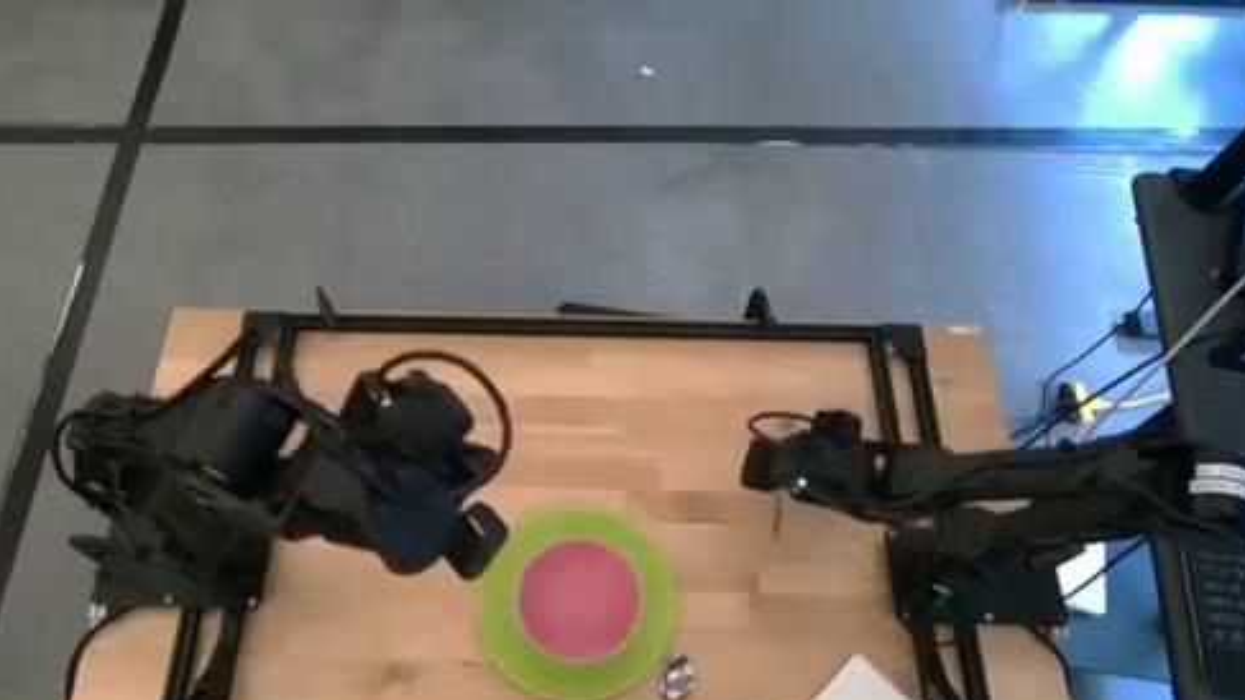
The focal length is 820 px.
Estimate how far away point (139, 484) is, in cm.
67.6
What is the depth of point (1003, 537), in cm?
87.2
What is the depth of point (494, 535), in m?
0.58
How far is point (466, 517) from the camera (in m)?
0.58
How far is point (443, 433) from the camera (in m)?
0.56
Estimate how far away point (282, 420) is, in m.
0.51
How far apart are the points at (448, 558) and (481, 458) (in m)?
0.10
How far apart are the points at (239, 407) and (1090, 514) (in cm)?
77.3
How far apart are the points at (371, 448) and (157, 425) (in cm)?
13.8
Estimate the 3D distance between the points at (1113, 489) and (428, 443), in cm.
59.4
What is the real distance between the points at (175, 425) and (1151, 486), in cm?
81.3
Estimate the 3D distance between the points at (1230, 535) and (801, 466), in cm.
36.6
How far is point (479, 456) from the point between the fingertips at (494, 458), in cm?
2.1
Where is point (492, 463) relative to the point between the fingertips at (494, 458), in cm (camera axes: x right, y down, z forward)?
0.0, 0.4, -2.1
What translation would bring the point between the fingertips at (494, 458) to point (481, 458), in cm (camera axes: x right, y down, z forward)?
-0.8, 0.0, -2.7
